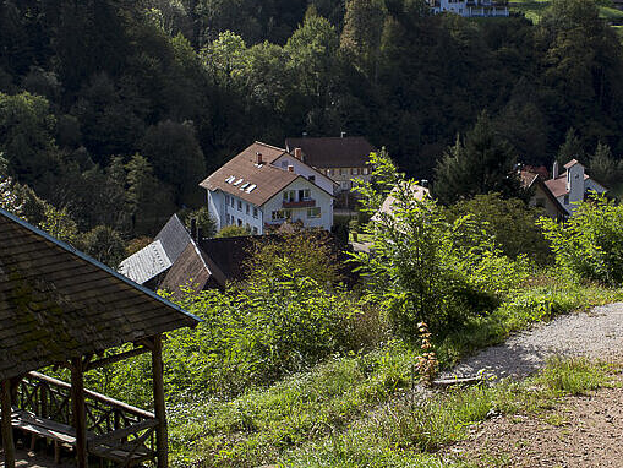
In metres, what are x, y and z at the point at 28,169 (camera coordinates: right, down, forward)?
(-16.94, -3.91, 51.89)

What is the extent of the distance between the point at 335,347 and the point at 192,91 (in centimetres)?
5592

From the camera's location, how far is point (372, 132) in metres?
78.5

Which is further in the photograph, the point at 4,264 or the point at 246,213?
the point at 246,213

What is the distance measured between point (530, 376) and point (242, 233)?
38133 millimetres

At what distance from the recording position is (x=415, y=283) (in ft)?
50.1

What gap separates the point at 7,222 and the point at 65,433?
9.99 feet

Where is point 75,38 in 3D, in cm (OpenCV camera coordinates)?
(-1767, -1463, 6401)

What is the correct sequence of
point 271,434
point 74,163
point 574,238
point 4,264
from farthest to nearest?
point 74,163 > point 574,238 > point 271,434 > point 4,264

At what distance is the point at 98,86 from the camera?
206 feet

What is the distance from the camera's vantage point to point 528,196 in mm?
47371

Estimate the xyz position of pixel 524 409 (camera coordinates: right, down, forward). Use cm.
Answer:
(259, 211, 1084)

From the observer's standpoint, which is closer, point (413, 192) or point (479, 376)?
point (479, 376)

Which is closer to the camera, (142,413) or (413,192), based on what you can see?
(142,413)

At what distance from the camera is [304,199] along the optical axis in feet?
186

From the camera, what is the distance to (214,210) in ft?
206

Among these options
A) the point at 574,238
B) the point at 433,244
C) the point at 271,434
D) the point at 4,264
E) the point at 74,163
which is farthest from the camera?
the point at 74,163

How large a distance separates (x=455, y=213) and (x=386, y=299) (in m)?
18.2

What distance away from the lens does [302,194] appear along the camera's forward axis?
5678 cm

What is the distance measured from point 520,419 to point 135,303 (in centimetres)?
481

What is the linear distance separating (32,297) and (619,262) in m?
15.8

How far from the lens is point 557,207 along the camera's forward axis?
56.4 metres

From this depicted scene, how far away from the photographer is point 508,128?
7851 centimetres
